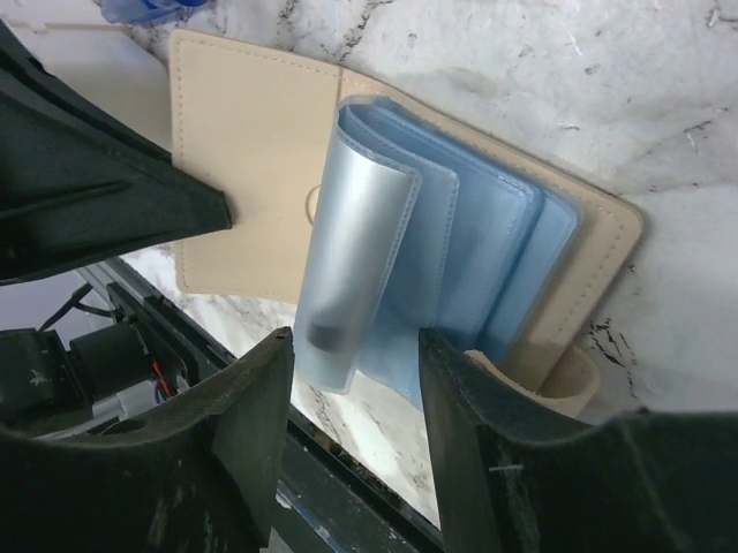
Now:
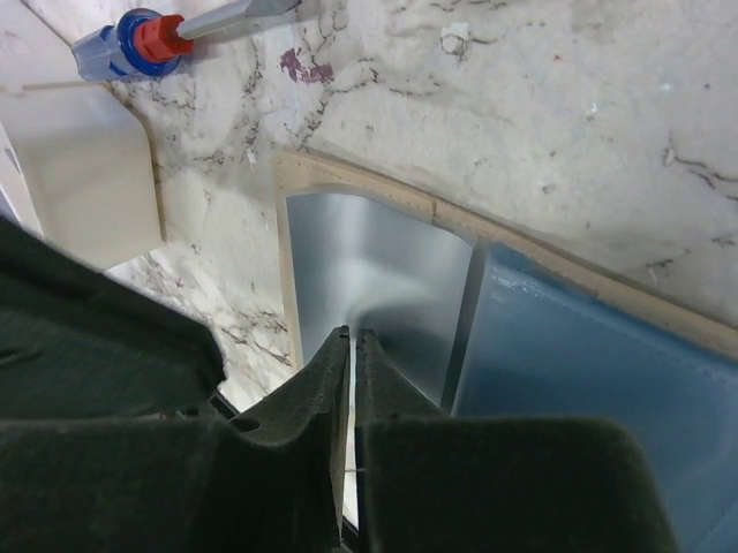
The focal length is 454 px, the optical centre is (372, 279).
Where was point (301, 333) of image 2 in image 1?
hidden
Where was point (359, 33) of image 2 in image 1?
out of view
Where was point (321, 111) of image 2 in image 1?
[362, 25]
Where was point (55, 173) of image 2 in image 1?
hidden
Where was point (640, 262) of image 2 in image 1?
[679, 128]
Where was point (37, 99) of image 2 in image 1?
[61, 36]
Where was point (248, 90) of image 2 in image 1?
[284, 15]
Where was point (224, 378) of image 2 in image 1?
moved
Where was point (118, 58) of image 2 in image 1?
out of view
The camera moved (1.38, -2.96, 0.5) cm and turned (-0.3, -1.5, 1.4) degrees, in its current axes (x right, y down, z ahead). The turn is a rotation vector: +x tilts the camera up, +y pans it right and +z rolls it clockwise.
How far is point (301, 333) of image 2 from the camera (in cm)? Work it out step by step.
Same point in image 1: hidden, so can't triangulate
Depth ≈ 18.3 cm
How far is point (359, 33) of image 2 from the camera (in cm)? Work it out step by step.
Same point in image 1: out of view, so can't triangulate
Depth ≈ 11.4 cm
